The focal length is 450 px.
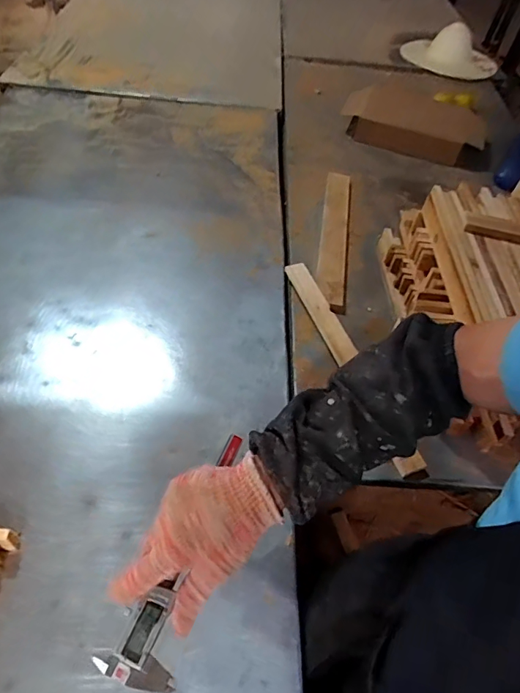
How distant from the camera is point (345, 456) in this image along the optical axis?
16.27 inches

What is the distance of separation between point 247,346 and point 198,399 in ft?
0.534

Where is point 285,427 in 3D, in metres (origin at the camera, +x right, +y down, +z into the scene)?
(0.024, 0.075, 0.423)

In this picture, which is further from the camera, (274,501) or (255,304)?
(255,304)

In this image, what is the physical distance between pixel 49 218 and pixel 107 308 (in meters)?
0.401

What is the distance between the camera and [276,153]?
4.509ft

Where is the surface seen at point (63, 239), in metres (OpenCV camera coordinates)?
(-0.498, -0.270, 1.152)

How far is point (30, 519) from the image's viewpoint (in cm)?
72.5

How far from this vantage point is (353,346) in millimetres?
945

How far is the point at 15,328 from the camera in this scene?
37.12 inches

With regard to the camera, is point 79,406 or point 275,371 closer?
point 79,406

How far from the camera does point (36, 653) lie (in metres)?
0.610

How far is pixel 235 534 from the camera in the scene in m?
0.394

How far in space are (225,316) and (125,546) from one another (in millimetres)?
492

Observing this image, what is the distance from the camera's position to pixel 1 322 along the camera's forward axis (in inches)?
37.24

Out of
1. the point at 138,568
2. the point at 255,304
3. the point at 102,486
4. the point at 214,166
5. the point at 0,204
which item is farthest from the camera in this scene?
the point at 214,166

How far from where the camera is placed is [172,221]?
3.972ft

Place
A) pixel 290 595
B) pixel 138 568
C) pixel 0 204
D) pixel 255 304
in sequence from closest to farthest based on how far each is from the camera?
1. pixel 138 568
2. pixel 290 595
3. pixel 255 304
4. pixel 0 204

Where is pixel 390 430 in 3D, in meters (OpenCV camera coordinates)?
(0.119, 0.077, 0.418)

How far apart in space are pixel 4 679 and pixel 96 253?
0.846 m

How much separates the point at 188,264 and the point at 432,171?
3.270 ft

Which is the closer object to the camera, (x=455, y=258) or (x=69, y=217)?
(x=455, y=258)

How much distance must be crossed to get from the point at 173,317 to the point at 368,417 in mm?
658
